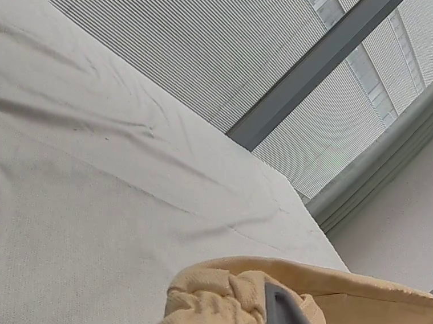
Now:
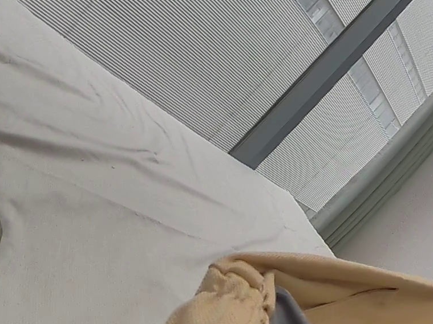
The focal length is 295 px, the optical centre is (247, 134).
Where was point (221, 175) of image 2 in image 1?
[217, 154]
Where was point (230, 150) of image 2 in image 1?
[227, 130]
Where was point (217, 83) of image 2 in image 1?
[215, 65]
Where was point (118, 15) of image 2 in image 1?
out of view
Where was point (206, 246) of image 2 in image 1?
[200, 222]
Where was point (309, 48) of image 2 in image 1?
[309, 32]
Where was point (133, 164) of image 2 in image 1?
[127, 138]
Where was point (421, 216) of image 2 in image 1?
[416, 206]
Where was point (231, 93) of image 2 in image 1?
[229, 75]
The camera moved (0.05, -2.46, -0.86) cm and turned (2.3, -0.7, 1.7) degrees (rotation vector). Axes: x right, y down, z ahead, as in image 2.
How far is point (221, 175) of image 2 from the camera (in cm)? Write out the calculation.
Same point in image 1: (217, 154)
Lens distortion: small
Corrected for the turn = (217, 154) rotated by (-2.3, 0.7, -1.7) degrees = (221, 167)
Shift in y = 167 - 175 = -8 px, too small to triangulate
Depth ≈ 100.5 cm
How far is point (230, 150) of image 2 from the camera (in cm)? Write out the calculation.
Same point in image 1: (227, 130)
Lens distortion: small
Corrected for the turn = (227, 130) rotated by (-2.3, 0.7, -1.7) degrees = (231, 142)
Shift in y = 142 - 150 = -8 px, too small to triangulate
Depth ≈ 153.4 cm
